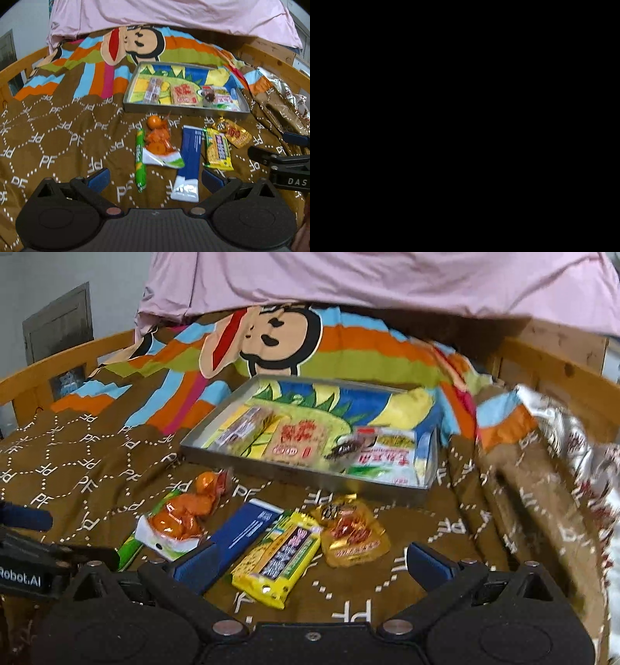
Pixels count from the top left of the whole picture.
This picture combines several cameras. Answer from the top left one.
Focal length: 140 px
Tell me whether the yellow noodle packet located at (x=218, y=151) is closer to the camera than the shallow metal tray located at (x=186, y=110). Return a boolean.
True
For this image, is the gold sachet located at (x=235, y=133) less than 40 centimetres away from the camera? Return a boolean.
True
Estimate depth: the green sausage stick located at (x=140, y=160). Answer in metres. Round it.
0.25 metres.
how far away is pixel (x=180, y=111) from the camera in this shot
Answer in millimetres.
364 millimetres.
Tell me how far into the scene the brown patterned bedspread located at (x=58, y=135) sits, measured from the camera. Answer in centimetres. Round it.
25 centimetres.
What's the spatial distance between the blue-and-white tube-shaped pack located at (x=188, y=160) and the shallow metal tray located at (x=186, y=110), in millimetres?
150 millimetres.
